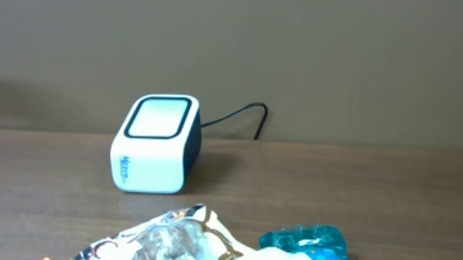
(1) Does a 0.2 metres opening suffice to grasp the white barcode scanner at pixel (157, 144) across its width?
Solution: Yes.
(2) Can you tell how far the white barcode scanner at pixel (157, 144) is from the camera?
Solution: 19.0 inches.
